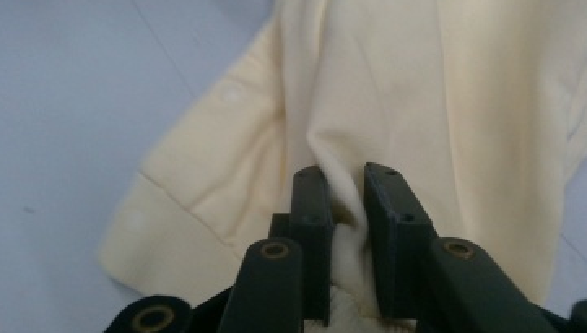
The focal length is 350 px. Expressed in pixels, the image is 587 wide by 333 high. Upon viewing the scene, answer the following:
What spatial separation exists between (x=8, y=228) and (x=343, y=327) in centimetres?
14.9

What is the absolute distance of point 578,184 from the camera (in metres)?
0.143

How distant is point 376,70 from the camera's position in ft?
0.476

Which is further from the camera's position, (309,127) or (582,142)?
(582,142)

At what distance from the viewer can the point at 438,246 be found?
0.071m

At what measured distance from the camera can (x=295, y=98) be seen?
5.70 inches

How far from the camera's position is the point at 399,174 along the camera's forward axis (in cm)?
9.8

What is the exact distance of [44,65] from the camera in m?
0.186

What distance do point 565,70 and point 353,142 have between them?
0.322ft

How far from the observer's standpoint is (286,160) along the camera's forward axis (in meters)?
0.140

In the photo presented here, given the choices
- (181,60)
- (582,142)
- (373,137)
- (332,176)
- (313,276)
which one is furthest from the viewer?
(181,60)

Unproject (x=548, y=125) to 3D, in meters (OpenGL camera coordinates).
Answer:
(0.096, 0.015, -0.128)

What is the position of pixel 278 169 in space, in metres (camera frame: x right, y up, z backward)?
(-0.006, -0.001, -0.150)

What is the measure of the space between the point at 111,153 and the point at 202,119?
0.043m

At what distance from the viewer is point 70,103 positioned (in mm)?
176

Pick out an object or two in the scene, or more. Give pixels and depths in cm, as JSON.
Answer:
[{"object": "garment", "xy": [423, 85], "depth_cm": 15.0}]

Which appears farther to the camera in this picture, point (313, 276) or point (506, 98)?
point (506, 98)

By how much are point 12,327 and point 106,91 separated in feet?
0.349
